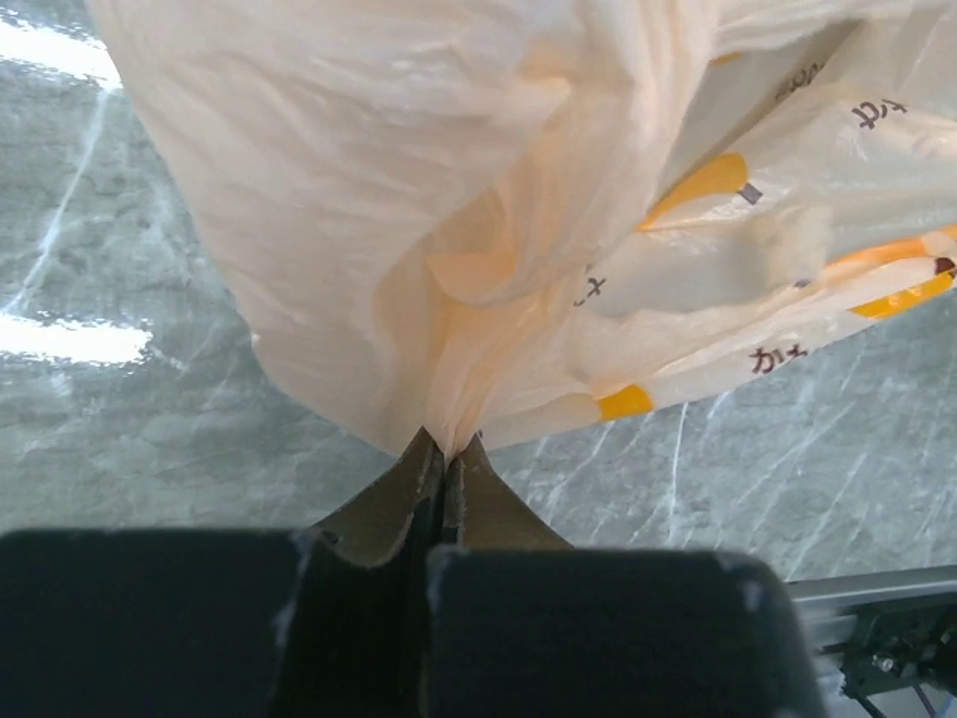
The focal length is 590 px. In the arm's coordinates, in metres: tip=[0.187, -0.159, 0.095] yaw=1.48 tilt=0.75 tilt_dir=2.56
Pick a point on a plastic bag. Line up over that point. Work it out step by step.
Plastic bag: at (420, 183)
Spot straight below the gripper: (373, 359)
Error right in the picture ≈ 0.000 m
Error up in the picture ≈ 0.062 m
Picture right, in the arm's axes = (cos(yaw), sin(yaw)) = (cos(1.48), sin(1.48)) = (0.091, 0.996)
Picture up, in the arm's axes = (-sin(yaw), cos(yaw)) = (-0.996, 0.091)
Move = error right * picture right + error up * picture up = 0.000 * (0.091, 0.996) + 0.062 * (-0.996, 0.091) = (-0.062, 0.006) m
New position = tip + move = (0.187, -0.159) + (-0.062, 0.006) = (0.125, -0.153) m
Distance to move = sqrt((-0.062)^2 + 0.006^2) = 0.062 m
Lined up before moving (within 0.02 m)? 0.062 >= 0.02, so no
